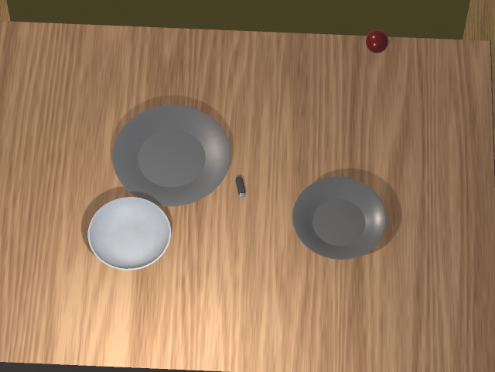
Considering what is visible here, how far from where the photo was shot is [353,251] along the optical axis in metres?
3.023

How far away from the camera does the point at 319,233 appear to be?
3.052 meters

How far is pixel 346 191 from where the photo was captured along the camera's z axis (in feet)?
10.129

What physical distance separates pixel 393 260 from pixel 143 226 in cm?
44.4

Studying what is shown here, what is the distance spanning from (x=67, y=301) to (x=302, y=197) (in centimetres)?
45.4

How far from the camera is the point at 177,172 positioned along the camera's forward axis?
3.111 metres

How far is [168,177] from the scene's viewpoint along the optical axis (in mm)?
3105

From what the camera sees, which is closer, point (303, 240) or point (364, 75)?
point (303, 240)

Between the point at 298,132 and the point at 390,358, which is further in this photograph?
the point at 298,132

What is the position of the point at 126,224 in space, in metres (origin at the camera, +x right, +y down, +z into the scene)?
(-0.214, 0.068, 3.058)

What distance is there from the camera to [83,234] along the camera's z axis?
3.051 m

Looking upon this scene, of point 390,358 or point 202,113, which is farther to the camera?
point 202,113

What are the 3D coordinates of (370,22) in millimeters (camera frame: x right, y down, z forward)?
(273, -362, 3822)

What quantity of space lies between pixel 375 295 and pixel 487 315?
196 mm

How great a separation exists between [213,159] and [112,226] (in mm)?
223

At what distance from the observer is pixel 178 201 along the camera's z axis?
3.069 meters

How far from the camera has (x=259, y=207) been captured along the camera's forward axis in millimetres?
3082
